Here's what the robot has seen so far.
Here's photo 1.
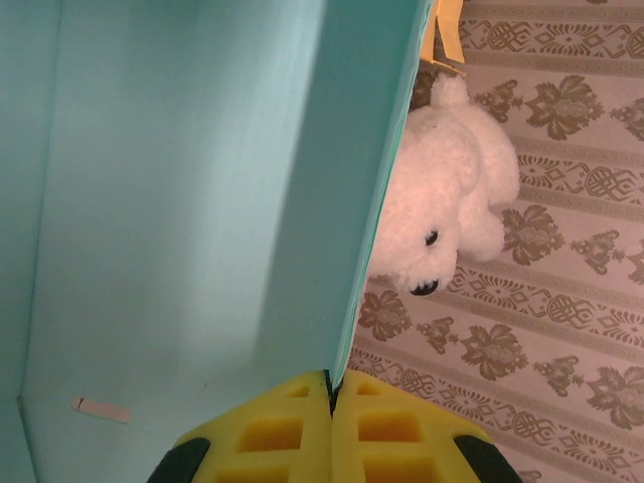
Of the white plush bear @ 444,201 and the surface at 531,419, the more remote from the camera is the surface at 531,419.
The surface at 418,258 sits 26.2 cm from the camera.
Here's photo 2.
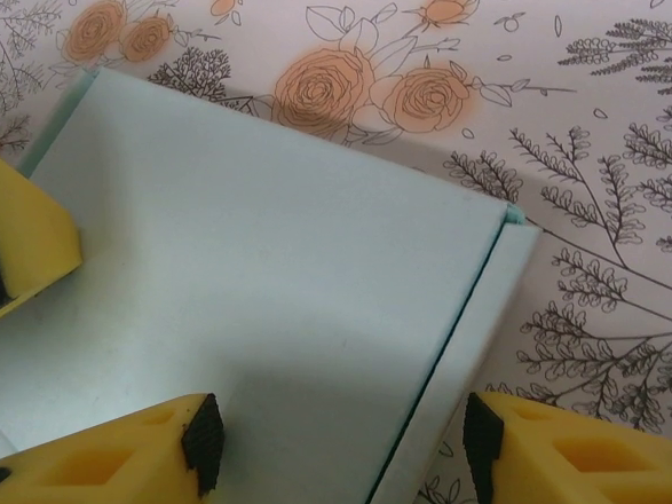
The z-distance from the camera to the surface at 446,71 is 15.1 cm.
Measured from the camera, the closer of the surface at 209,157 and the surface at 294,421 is the surface at 294,421.
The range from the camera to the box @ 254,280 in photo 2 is 10.7 cm.
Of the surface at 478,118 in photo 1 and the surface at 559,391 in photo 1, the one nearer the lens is the surface at 478,118 in photo 1.
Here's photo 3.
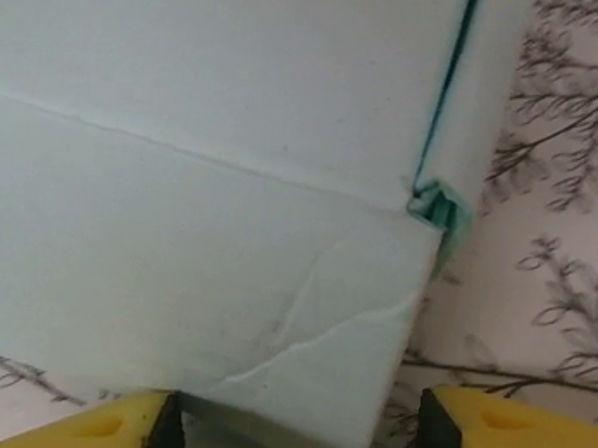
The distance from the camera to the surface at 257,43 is 8.1 cm.
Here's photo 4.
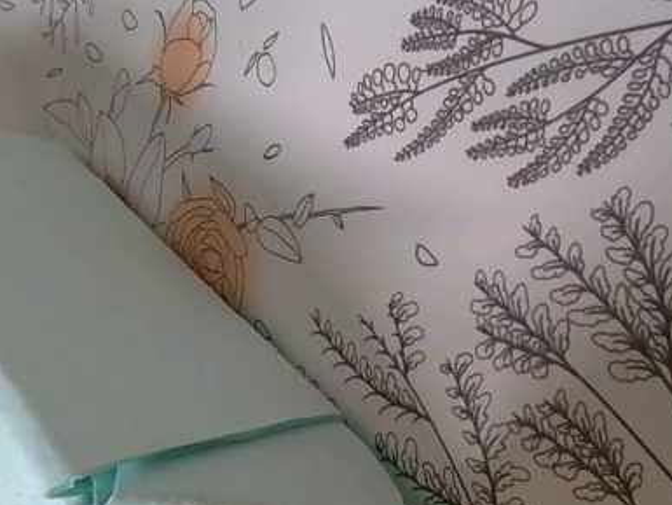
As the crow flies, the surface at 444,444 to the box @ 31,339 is 5.6 cm.
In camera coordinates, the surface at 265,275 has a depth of 11.8 cm.
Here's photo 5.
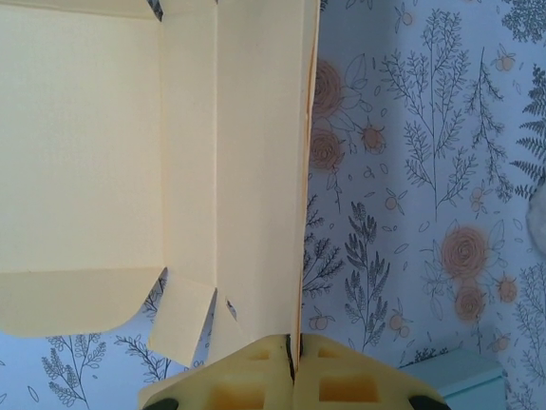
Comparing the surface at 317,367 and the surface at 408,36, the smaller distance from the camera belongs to the surface at 317,367.
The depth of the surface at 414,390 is 6.2 cm.
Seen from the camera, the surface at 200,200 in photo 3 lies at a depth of 8.0 cm.
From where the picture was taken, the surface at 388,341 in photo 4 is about 9.8 cm away.
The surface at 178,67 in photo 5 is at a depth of 19.3 cm.
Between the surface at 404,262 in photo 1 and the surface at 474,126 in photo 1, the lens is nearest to the surface at 404,262 in photo 1.
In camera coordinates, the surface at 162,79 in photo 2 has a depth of 20.0 cm.
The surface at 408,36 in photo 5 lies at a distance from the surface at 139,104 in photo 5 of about 19.2 cm.
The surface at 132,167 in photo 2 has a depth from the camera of 13.0 cm.
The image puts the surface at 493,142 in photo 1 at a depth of 34.5 cm.
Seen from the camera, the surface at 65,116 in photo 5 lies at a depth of 20.2 cm.
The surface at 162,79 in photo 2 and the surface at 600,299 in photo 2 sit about 19.2 cm from each other.
